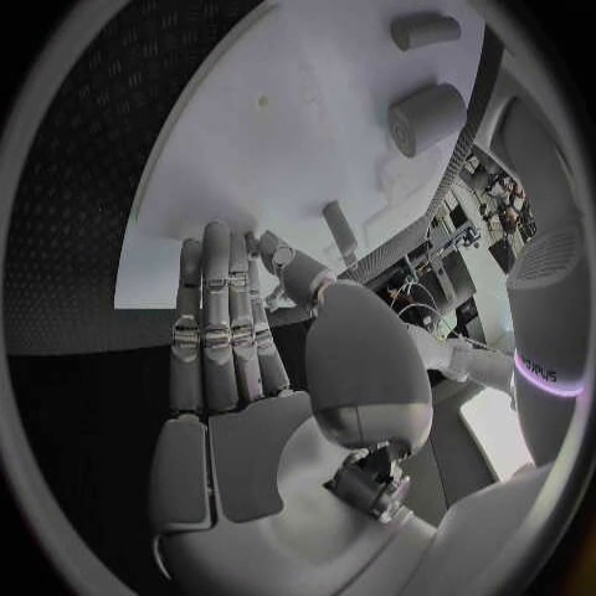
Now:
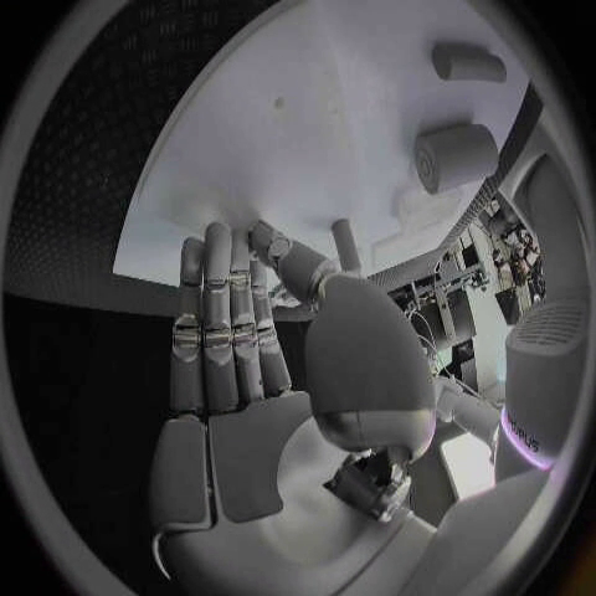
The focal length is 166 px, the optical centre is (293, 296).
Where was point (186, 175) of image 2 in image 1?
[182, 187]
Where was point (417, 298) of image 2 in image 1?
[413, 270]
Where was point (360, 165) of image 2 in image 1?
[341, 147]
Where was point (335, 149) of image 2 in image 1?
[317, 136]
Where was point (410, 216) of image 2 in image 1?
[394, 187]
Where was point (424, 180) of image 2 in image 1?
[401, 147]
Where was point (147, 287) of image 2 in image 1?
[149, 317]
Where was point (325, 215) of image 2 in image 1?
[316, 202]
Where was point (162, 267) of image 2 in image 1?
[163, 290]
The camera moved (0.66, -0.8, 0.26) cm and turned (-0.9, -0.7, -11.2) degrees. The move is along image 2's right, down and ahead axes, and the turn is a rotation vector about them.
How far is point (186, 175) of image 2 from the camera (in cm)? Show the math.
In image 1: (182, 187)
Lens distortion: too large to triangulate
Depth by eye ≈ 6.5 cm
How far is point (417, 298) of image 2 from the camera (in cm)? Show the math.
In image 1: (413, 270)
Lens distortion: too large to triangulate
Depth by eye ≈ 103.9 cm
